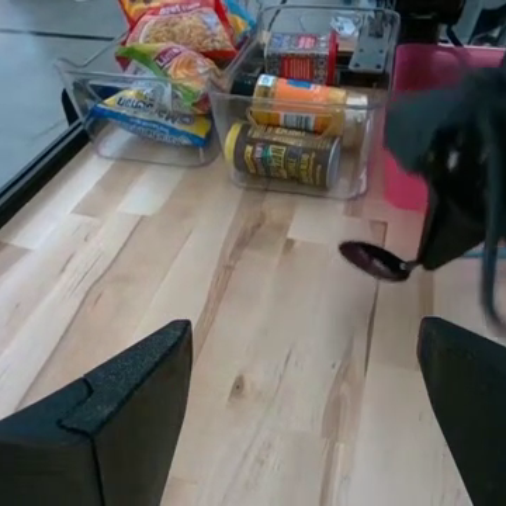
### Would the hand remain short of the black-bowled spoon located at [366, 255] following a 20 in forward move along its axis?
No.

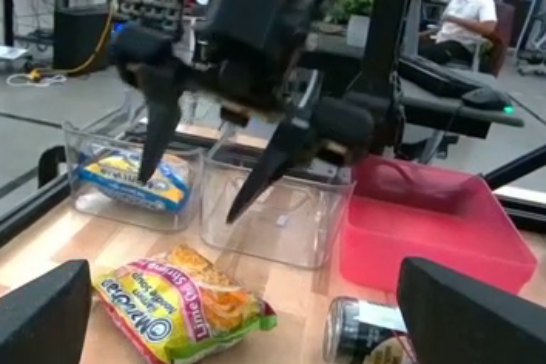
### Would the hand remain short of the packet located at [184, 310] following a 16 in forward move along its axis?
No.

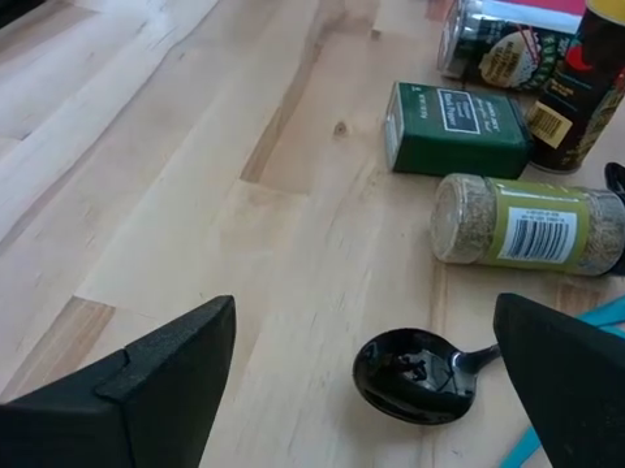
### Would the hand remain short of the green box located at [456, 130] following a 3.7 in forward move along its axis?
Yes.

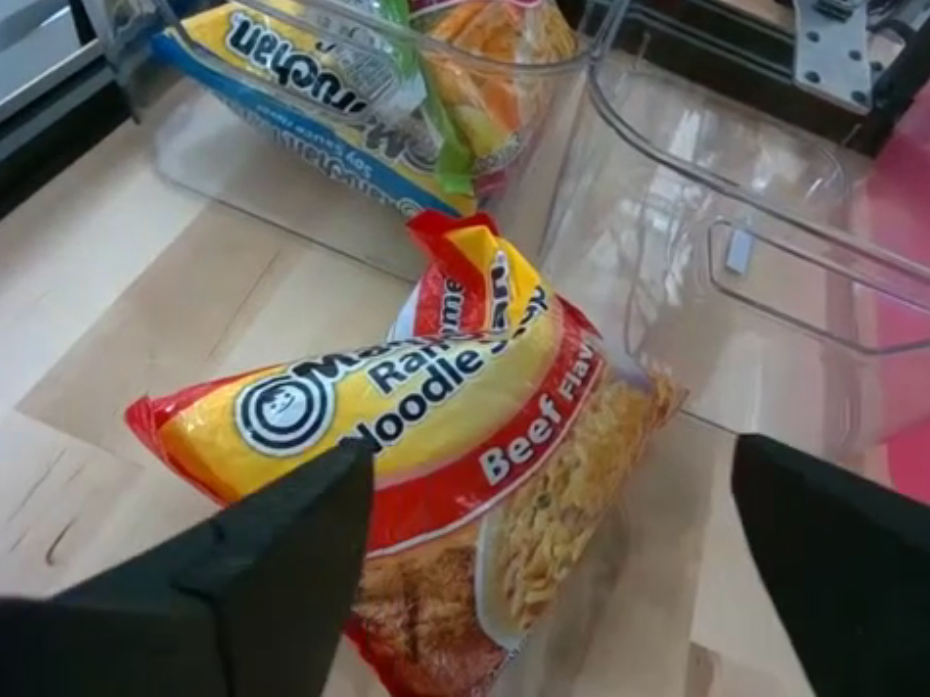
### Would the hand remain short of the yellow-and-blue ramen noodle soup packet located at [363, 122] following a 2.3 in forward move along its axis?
Yes.

